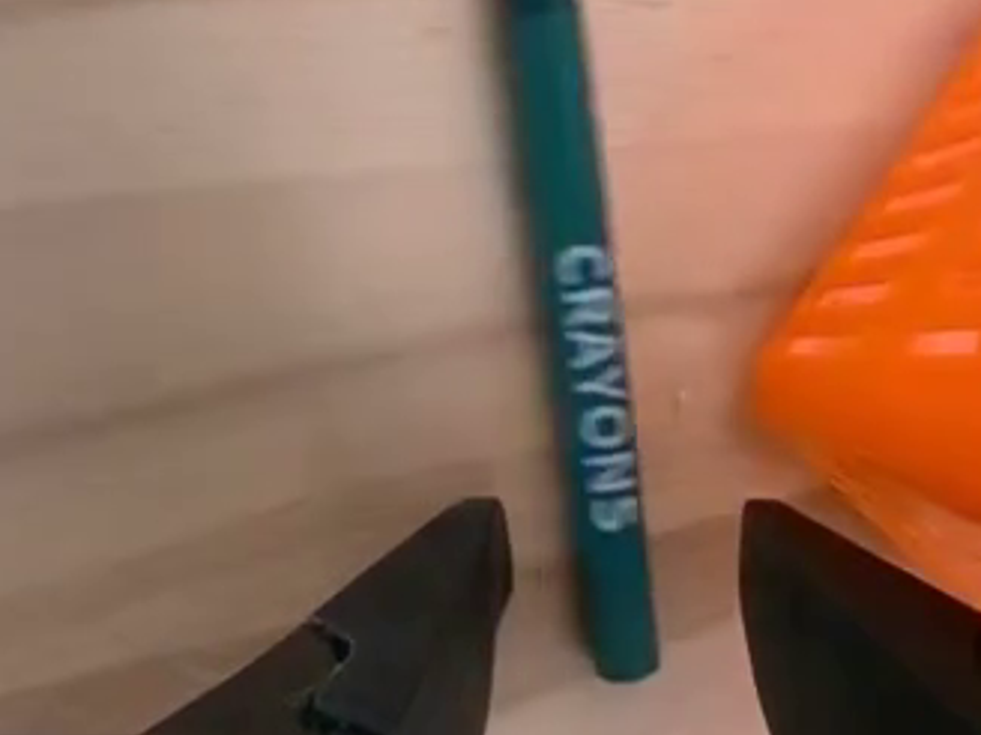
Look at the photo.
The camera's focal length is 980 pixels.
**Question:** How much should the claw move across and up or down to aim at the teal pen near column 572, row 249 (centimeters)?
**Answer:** Left: 0.7 centimeters / up: 3.2 centimeters.

